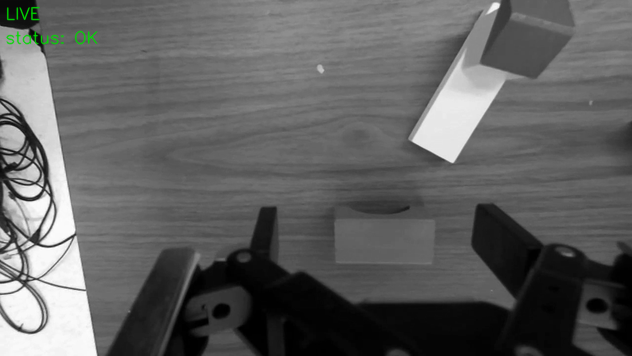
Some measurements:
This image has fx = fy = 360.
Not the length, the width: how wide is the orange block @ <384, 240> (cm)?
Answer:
Close to 3.2 centimetres.
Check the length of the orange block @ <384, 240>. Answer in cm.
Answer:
About 6.1 centimetres, I think.
